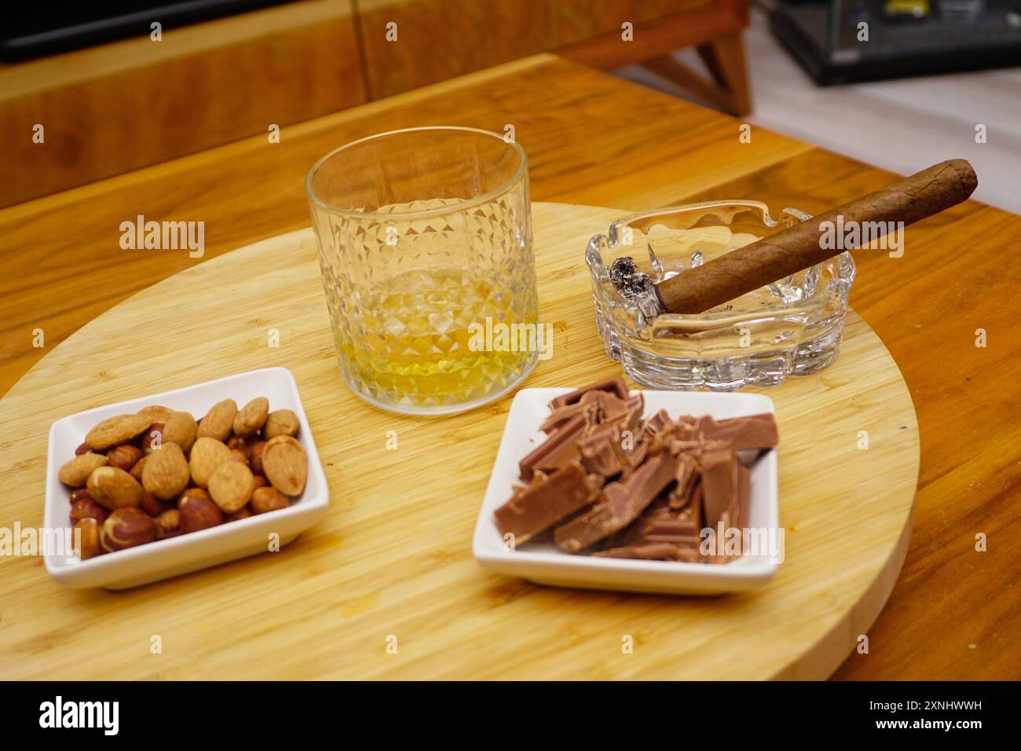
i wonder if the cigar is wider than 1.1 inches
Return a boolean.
False
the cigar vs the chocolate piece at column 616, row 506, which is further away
cigar
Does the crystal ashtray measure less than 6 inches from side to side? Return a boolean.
True
